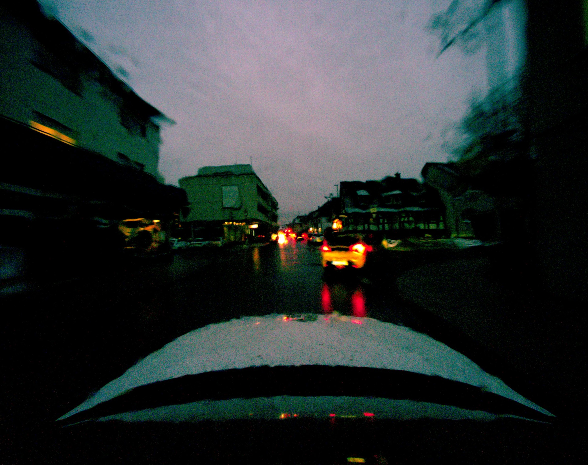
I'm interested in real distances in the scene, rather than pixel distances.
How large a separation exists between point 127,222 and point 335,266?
395 inches

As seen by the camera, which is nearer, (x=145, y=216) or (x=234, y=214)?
(x=145, y=216)

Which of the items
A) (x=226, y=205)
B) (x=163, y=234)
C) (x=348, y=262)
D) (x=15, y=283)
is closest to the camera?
(x=15, y=283)

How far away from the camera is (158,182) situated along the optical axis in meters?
12.3

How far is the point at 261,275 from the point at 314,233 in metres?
19.4

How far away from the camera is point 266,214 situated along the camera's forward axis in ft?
171

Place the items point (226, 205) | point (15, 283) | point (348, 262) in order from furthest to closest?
1. point (226, 205)
2. point (348, 262)
3. point (15, 283)

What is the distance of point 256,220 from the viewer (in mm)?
36321

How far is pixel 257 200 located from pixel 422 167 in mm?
32897

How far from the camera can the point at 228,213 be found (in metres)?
36.4

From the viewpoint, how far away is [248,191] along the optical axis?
36299 millimetres

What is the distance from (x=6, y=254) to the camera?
372cm

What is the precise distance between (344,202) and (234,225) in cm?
1829

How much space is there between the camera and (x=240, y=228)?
36293 mm

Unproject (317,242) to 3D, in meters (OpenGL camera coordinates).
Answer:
(2.35, -1.38, -26.94)

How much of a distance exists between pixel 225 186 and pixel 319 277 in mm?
32515

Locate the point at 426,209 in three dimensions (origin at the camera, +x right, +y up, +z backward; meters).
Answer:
(15.96, 2.73, -27.44)

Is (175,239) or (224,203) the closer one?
(175,239)

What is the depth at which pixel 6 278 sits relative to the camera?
11.7ft

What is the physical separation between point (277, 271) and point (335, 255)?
2528 mm

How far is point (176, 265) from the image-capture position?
11.7 meters

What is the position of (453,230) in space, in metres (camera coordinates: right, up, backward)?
(18.48, 0.09, -26.10)
